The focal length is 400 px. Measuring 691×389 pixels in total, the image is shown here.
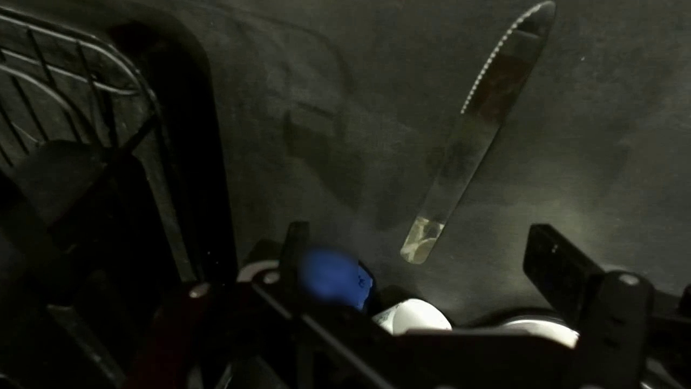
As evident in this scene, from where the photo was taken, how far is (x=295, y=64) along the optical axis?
0.190m

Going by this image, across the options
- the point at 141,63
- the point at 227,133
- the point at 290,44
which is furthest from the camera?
the point at 227,133

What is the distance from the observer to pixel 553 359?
86 millimetres

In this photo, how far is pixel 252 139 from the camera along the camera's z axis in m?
0.235

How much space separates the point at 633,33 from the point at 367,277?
0.646ft

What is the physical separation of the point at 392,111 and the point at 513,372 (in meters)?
0.132

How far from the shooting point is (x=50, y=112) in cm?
20.8

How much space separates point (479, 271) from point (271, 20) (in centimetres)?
18.2

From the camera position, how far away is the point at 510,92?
0.163 m

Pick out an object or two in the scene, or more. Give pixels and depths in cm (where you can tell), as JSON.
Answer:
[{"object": "black wire dish rack", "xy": [197, 162]}, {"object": "dark grey tabletop", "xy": [610, 135], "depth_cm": 16.1}, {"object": "long shiny serrated knife", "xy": [473, 146], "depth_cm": 18.6}]

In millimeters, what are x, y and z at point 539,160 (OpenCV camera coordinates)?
(88, -15, 179)

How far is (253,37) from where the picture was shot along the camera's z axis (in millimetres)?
189

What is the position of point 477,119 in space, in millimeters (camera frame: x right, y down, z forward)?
(59, -34, 176)

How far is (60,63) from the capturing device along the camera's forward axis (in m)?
0.185

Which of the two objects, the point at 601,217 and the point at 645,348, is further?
the point at 601,217

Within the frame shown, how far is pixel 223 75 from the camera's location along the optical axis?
8.27 inches

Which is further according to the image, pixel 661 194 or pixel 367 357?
pixel 661 194

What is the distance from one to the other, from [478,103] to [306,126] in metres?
0.089
